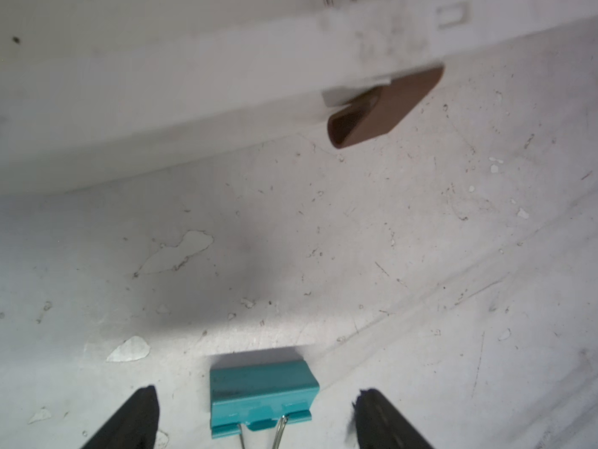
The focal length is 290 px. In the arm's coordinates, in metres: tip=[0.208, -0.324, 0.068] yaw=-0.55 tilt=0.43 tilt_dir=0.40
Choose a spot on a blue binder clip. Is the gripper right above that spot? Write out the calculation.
Blue binder clip: at (261, 396)
Spot straight below the gripper: (237, 339)
Offset right in the picture ≈ 0.007 m
Offset up in the picture ≈ -0.018 m
Picture right, in the arm's axes = (cos(yaw), sin(yaw)) = (cos(-0.55), sin(-0.55)) = (0.853, -0.523)
Picture up, in the arm's axes = (-sin(yaw), cos(yaw)) = (0.523, 0.853)
Move = offset right * picture right + offset up * picture up = 0.007 * (0.853, -0.523) + (-0.018) * (0.523, 0.853) = (-0.003, -0.019) m
Target = tip + move = (0.208, -0.324) + (-0.003, -0.019) = (0.205, -0.343) m
Distance to move = sqrt((-0.003)^2 + (-0.019)^2) = 0.019 m
Lined up (within 0.02 m)? 0.019 < 0.02, so yes
